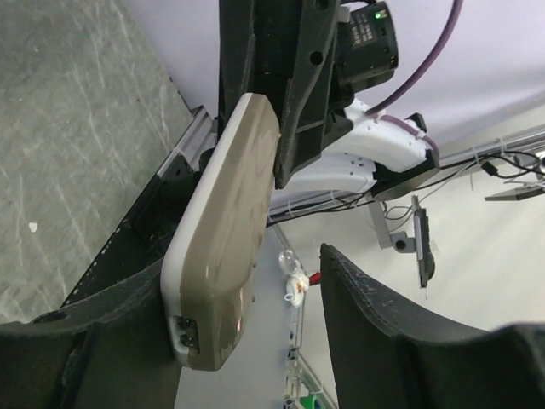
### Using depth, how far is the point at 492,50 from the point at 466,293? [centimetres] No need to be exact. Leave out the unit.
78

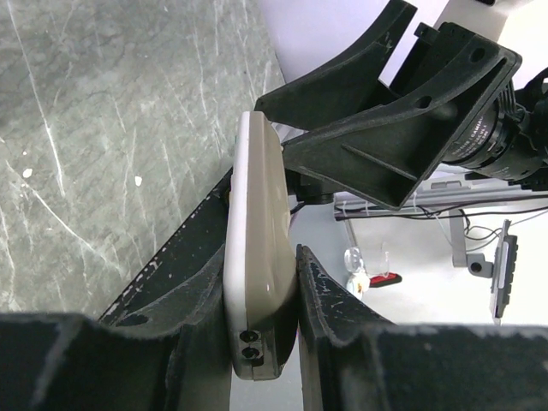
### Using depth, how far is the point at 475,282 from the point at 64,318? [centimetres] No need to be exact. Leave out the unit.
119

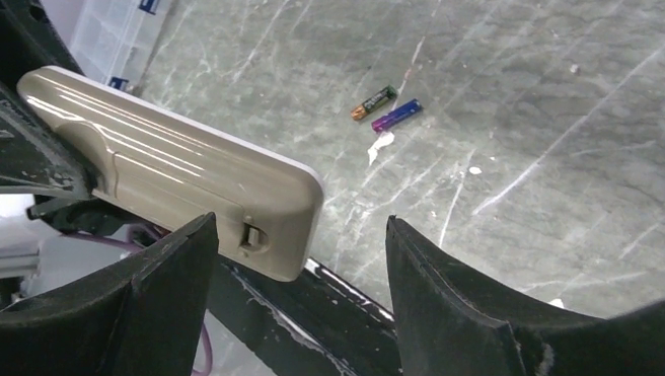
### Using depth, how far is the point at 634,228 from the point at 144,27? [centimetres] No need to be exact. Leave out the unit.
55

